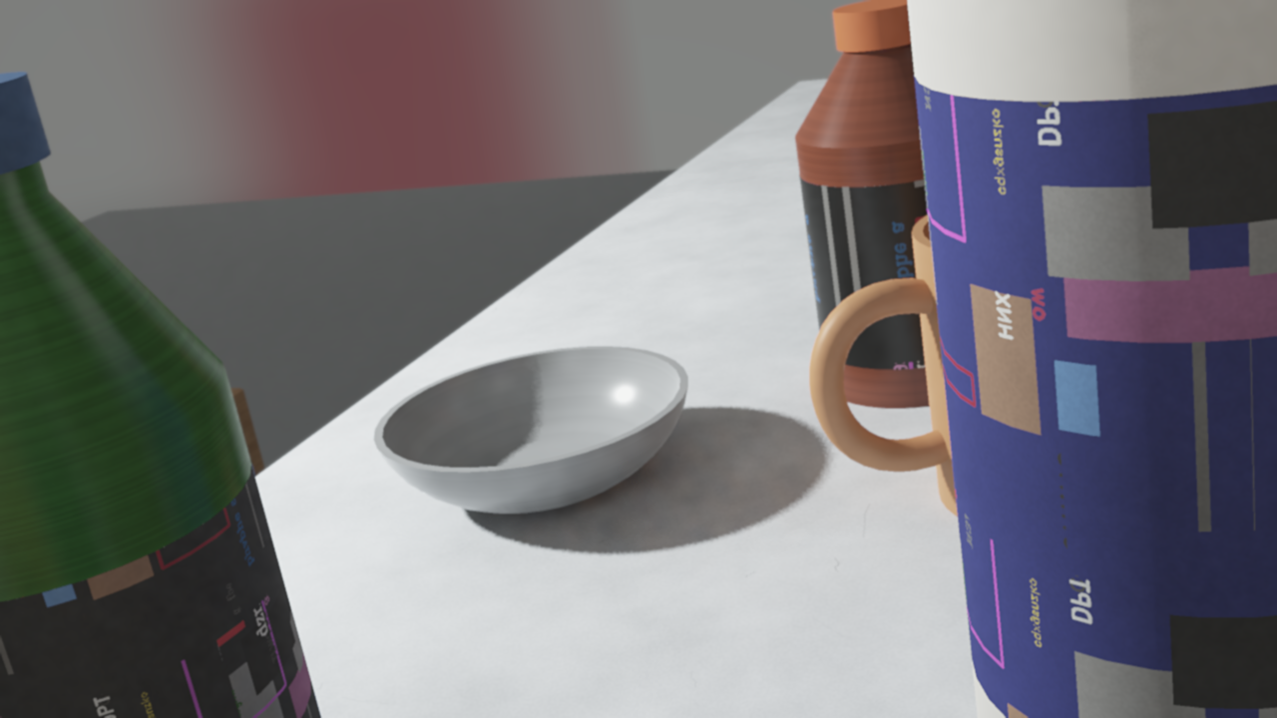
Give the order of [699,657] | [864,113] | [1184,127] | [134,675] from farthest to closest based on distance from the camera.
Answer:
1. [864,113]
2. [699,657]
3. [134,675]
4. [1184,127]

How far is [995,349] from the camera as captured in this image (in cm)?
23.2

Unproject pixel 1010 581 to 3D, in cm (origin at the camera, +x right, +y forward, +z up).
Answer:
(6.4, 24.8, -3.8)

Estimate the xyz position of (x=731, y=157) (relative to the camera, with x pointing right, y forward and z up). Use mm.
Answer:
(62, 948, 134)

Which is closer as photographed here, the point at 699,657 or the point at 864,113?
the point at 699,657

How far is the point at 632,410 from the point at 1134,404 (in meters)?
0.31

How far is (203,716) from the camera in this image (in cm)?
23.5

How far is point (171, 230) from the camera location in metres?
5.62

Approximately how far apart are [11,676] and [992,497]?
16.1 centimetres

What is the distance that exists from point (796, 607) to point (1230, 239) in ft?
0.69

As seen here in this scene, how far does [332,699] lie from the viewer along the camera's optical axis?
15.11 inches

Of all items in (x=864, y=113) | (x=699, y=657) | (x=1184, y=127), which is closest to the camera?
(x=1184, y=127)

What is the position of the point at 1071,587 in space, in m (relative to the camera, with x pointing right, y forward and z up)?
(0.071, 0.235, -0.038)

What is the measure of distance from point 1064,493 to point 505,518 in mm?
271

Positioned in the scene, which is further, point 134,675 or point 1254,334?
point 134,675

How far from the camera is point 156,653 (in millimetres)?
228

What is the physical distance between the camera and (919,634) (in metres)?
0.37

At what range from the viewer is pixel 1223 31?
0.19 metres

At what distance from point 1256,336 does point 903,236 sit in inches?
11.03

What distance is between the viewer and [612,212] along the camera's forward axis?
470.7cm

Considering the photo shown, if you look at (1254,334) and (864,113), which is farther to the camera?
(864,113)

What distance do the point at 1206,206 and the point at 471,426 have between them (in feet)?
1.17

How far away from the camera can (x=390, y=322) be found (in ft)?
12.87
